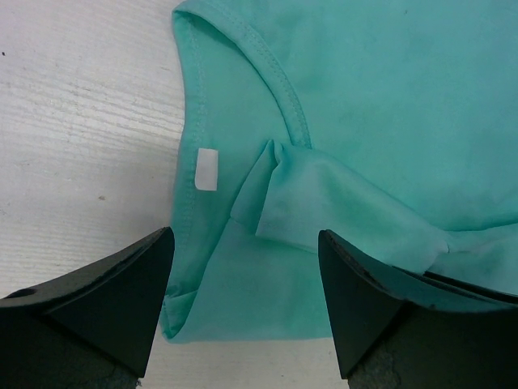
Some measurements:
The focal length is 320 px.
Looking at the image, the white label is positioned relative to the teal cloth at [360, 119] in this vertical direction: down.
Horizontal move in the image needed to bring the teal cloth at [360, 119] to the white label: left.
